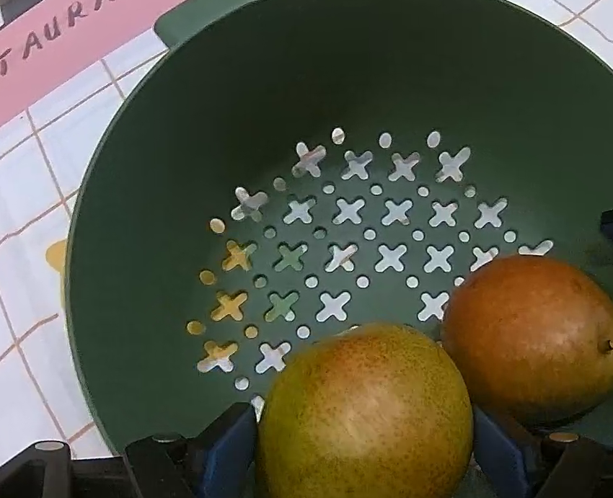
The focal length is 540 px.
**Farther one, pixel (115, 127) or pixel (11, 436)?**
Pixel (11, 436)

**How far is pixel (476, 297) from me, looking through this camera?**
Approx. 16.7 centimetres

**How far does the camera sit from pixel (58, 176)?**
Approx. 23.9 centimetres

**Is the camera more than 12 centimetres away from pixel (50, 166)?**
Yes

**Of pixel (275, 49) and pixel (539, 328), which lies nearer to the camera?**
Pixel (539, 328)

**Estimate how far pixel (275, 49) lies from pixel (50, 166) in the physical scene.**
Approx. 13.4 centimetres

